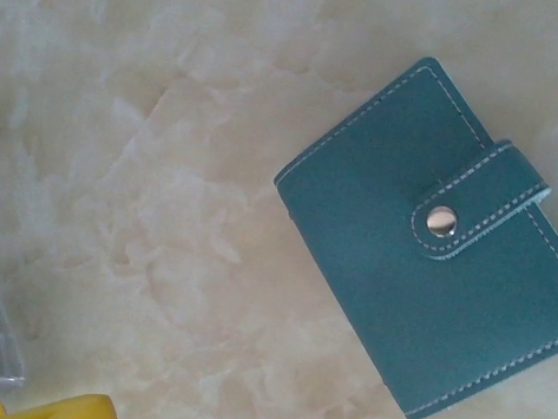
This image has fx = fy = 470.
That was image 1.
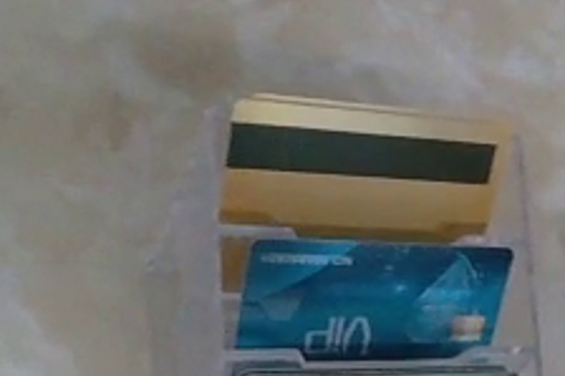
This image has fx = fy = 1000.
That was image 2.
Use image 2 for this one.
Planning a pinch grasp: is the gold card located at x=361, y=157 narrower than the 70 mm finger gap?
Yep.
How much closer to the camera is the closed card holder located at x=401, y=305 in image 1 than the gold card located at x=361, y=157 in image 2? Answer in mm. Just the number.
127
